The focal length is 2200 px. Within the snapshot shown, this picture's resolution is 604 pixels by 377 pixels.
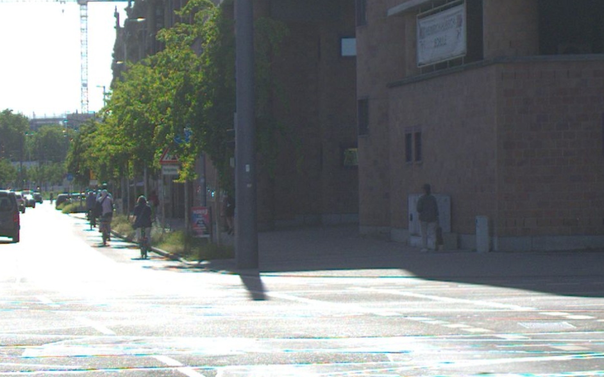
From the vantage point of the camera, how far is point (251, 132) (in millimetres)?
55024

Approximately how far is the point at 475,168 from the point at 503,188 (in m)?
2.91

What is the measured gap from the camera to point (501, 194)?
52854 millimetres

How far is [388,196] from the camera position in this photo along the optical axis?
67011 millimetres

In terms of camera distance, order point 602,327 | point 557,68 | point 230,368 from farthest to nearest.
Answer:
point 557,68 > point 602,327 > point 230,368

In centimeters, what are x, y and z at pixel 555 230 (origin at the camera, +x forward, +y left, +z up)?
(5116, -585, -96)

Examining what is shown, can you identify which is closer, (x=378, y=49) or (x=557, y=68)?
(x=557, y=68)

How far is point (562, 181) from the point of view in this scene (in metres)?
51.1

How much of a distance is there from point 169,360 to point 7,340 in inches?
138

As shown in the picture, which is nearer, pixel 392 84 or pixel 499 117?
pixel 499 117

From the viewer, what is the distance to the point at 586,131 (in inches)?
2009

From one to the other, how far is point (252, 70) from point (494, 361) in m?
36.2

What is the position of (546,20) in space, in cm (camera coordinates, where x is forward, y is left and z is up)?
(5265, -580, 399)

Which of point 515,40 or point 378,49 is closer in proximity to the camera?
point 515,40

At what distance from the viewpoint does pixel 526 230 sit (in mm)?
51218

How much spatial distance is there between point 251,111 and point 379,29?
1259cm

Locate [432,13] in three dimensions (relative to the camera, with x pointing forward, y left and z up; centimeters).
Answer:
(6146, -363, 483)

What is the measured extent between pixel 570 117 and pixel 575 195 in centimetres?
180

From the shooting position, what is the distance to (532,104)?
51.2 meters

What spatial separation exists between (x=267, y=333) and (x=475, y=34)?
109ft

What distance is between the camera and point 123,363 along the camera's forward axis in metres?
19.7

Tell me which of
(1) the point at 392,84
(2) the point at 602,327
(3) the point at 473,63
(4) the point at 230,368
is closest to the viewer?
(4) the point at 230,368

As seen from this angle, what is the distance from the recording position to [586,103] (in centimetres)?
5101
